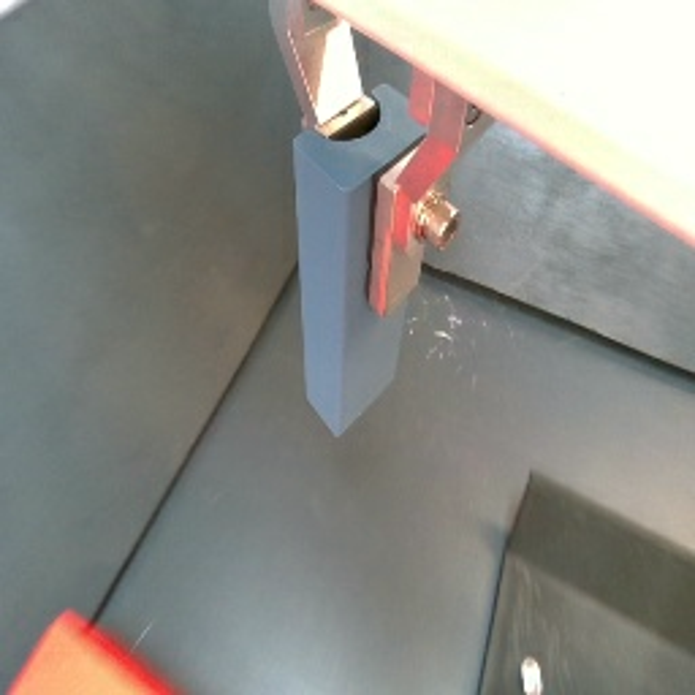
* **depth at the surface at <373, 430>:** 11.8in.
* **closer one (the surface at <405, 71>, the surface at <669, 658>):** The surface at <669, 658>.
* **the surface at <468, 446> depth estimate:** 11.5in.
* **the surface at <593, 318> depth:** 12.4in.
